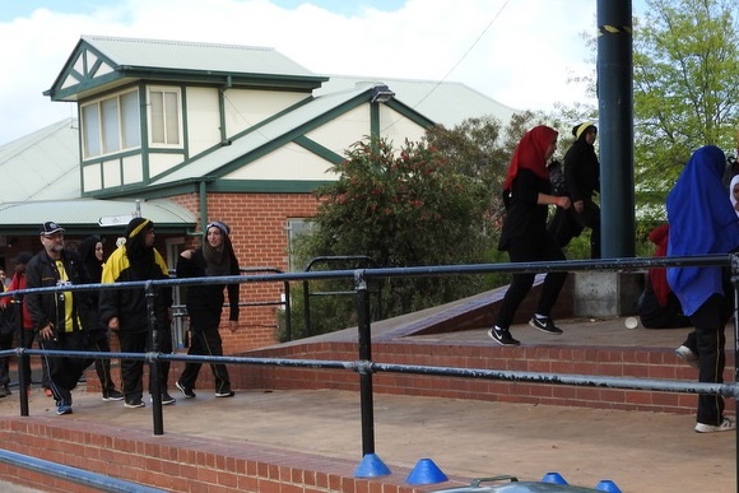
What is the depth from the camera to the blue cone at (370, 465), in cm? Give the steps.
Opposite edges: (353, 472), (391, 472)
True size across the view ≈ 17.1 cm
Apparent size = 391 - 353 = 38 px
Focal length ≈ 2060 px
Depth = focal length · true size / apparent size = 2060 · 17.1 / 38 = 927.0 cm
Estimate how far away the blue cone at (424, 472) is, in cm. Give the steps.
Opposite edges: (406, 478), (448, 478)
True size across the view ≈ 18.1 cm
Apparent size = 448 - 406 = 42 px
Depth = focal length · true size / apparent size = 2060 · 18.1 / 42 = 887.8 cm
